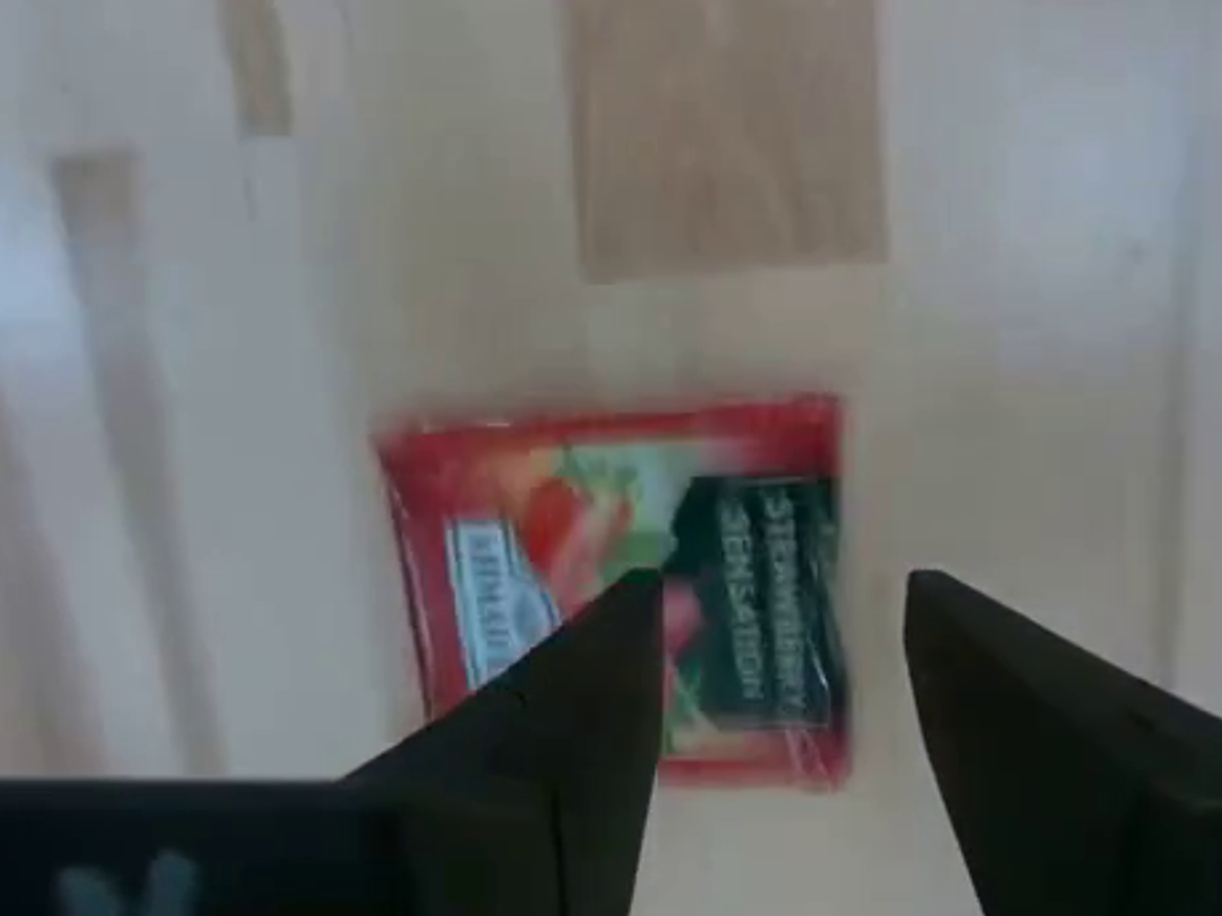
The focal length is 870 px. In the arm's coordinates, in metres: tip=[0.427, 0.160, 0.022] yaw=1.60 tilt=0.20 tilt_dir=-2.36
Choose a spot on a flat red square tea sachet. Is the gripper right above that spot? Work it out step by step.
Flat red square tea sachet: pixel (605, 512)
Spot straight below the gripper: (791, 542)
Error right in the picture ≈ -0.028 m
Error up in the picture ≈ 0.004 m
Picture right, in the arm's axes = (cos(yaw), sin(yaw)) = (cos(1.60), sin(1.60)) = (-0.029, 1.000)
Picture up, in the arm's axes = (-sin(yaw), cos(yaw)) = (-1.000, -0.029)
Move = error right × picture right + error up × picture up = -0.028 × (-0.029, 1.000) + 0.004 × (-1.000, -0.029) = (-0.003, -0.028) m
Target = tip + move = (0.427, 0.160) + (-0.003, -0.028) = (0.424, 0.132) m
Distance to move = √((-0.003)² + (-0.028)²) = 0.028 m
Lined up (within 0.02 m)? 0.028 ≥ 0.02, so no
